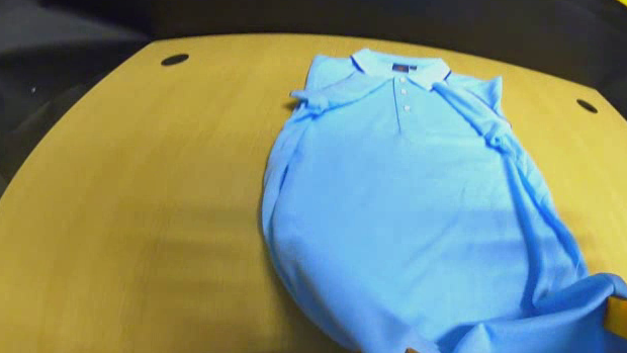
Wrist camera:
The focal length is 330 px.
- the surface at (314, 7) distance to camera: 512 mm.
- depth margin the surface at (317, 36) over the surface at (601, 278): 431 mm.
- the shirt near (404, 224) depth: 263 mm.
